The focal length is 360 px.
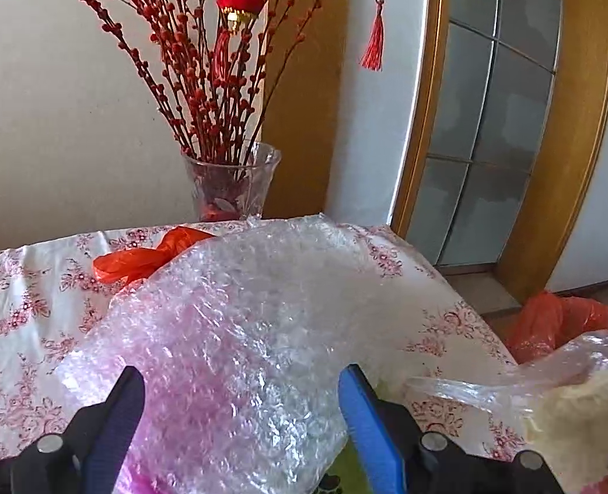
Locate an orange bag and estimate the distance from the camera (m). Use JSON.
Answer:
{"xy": [145, 259], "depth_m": 0.218}

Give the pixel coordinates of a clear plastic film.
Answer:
(507, 387)

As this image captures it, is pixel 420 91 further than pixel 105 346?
Yes

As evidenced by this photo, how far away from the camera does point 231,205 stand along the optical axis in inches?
18.31

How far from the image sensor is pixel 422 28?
0.68 meters

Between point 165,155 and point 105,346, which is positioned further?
point 165,155

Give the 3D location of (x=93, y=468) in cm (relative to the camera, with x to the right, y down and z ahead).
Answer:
(-4.5, 4.9, 5.8)

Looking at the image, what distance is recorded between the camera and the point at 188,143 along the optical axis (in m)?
0.44

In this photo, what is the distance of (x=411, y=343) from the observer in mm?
259

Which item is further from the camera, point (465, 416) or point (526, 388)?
point (526, 388)

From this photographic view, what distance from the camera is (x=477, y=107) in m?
1.18

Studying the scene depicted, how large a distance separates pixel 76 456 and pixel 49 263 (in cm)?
25.3

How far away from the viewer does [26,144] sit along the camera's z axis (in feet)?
1.80

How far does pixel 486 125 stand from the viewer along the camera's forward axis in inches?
48.37

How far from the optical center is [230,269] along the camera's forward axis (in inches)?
6.62

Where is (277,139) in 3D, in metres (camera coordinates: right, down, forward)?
(-0.049, -0.222, 0.715)

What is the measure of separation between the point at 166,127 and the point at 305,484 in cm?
67.9

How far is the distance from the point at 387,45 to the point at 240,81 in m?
0.45

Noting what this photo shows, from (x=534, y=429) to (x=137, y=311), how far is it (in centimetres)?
27.3
